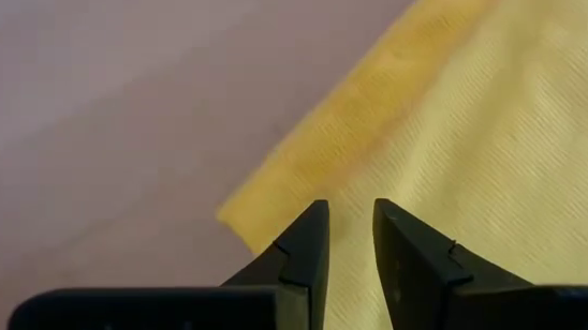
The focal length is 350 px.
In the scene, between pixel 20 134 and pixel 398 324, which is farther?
pixel 20 134

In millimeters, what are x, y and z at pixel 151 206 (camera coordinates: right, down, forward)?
(-56, 16, 142)

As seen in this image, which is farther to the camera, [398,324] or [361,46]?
[361,46]

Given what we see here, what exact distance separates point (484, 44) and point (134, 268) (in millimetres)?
166

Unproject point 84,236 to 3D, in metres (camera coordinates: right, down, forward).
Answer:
(-0.083, 0.028, 0.143)

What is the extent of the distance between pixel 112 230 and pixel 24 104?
6.5cm

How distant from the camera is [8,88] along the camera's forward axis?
0.489ft

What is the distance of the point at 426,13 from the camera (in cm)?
13.9

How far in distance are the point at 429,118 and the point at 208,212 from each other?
0.094 metres

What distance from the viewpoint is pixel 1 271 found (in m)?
0.144

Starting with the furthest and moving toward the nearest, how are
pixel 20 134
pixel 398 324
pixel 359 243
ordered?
pixel 20 134, pixel 359 243, pixel 398 324

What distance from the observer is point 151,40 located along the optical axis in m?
0.147

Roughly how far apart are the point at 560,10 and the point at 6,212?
9.52 inches

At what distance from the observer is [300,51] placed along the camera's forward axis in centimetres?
14.3

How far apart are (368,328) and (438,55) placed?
108 mm

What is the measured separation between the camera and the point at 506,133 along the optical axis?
0.432ft

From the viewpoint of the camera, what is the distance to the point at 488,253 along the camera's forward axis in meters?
0.128

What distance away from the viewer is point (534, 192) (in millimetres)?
130

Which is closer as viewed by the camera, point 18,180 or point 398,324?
point 398,324

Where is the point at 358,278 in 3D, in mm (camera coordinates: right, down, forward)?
(24, 41, 126)

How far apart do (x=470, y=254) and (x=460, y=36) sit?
10.2 centimetres

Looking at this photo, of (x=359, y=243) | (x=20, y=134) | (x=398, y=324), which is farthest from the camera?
(x=20, y=134)

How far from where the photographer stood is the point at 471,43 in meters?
0.134
